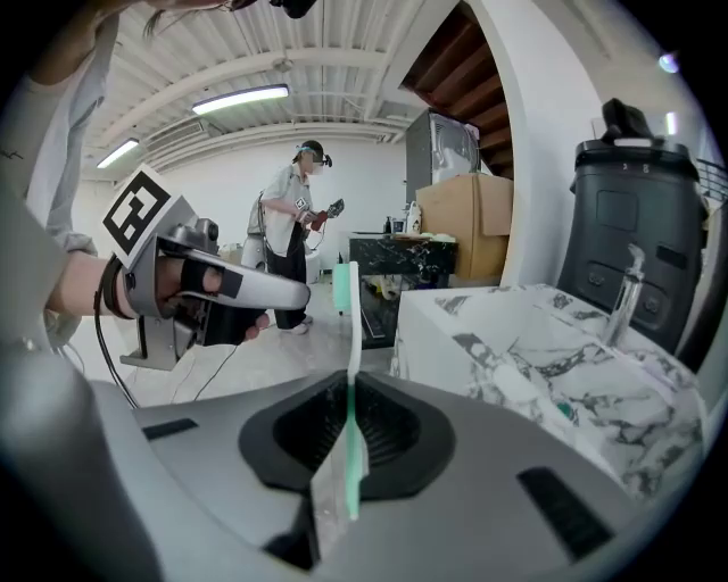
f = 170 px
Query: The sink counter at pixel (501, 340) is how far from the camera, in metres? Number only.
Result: 0.32
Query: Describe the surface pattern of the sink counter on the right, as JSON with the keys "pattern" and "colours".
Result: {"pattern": "marble veining", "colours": ["white", "black", "grey"]}
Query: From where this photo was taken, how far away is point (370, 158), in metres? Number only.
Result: 2.62
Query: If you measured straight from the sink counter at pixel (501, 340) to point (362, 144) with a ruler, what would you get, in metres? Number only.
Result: 3.50
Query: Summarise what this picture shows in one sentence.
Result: A grey gripper holds a green and white brush near a sink in a white-walled room, with one person's arm wearing a hand-held device on the left and another person standing in the background.
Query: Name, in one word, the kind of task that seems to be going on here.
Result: Cleaning
